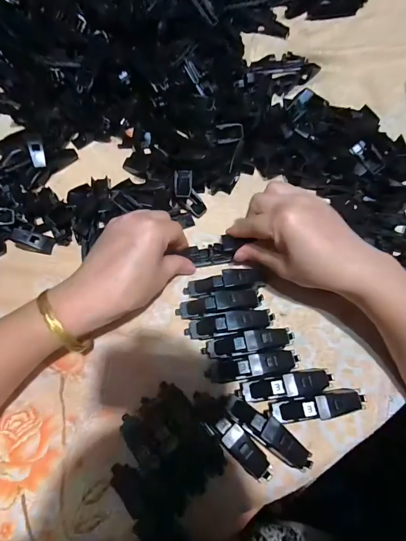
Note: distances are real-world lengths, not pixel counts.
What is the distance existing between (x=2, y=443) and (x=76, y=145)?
32.9cm

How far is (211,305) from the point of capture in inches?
10.72

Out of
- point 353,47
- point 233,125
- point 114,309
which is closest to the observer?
point 114,309

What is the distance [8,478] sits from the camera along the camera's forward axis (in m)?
0.23

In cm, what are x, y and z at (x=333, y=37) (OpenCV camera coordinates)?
(18.8, -33.5, 42.5)

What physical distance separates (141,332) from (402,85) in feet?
1.49

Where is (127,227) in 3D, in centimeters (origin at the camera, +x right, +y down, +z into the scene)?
(-6.0, -3.5, 23.5)

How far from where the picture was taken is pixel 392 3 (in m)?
0.46

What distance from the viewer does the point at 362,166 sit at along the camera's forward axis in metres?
0.33

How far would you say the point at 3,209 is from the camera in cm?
31.3

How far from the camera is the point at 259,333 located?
261 millimetres

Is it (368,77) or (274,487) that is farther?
(368,77)

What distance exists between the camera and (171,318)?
28.5 centimetres

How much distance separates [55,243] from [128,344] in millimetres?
140

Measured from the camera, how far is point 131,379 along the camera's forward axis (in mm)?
265

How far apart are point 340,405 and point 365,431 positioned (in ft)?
0.13

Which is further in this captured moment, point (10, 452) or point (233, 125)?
point (233, 125)

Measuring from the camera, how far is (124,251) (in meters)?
0.23

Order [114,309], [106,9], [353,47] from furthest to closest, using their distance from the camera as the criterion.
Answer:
[353,47], [106,9], [114,309]

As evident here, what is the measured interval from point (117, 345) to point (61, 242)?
5.16 inches

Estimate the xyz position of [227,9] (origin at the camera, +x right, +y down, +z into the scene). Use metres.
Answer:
(0.035, -0.382, 0.431)

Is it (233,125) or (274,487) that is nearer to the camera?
(274,487)

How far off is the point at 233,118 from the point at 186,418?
12.79 inches
